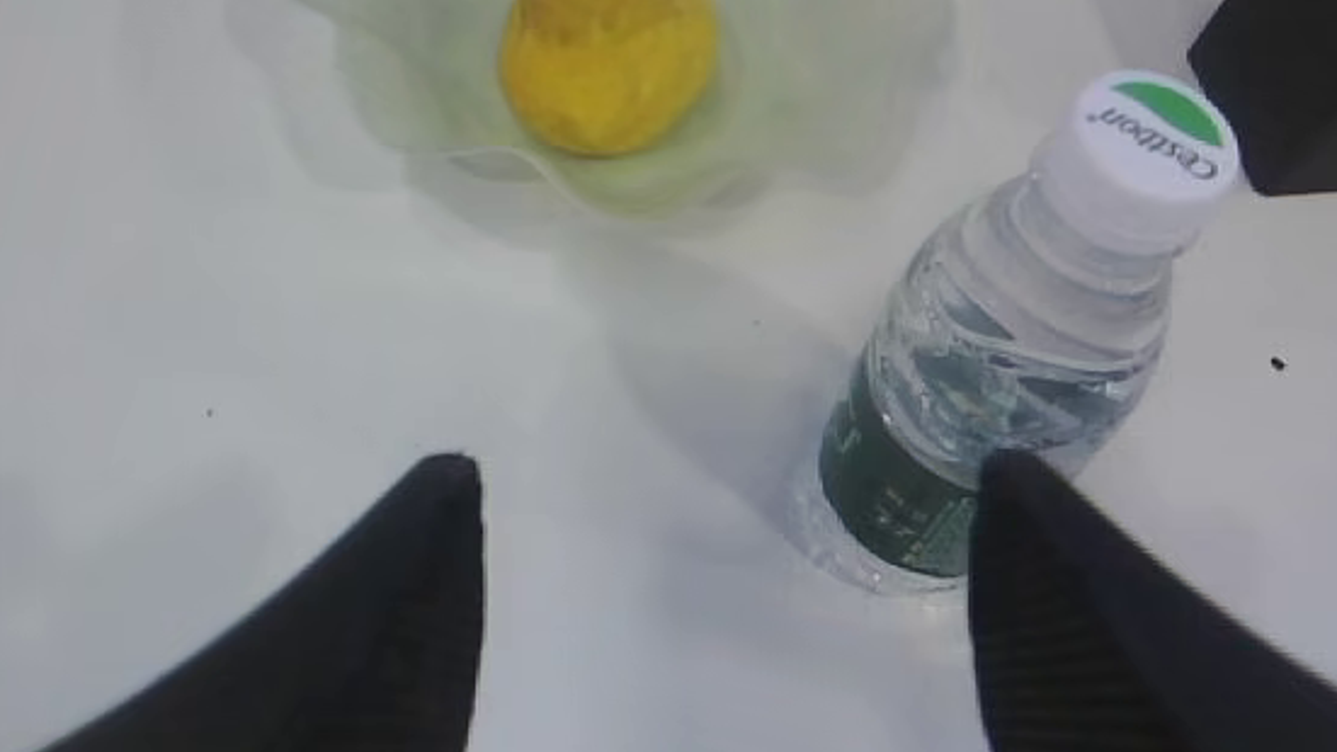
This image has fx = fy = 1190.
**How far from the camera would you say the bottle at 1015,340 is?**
243 mm

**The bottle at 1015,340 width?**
55 mm

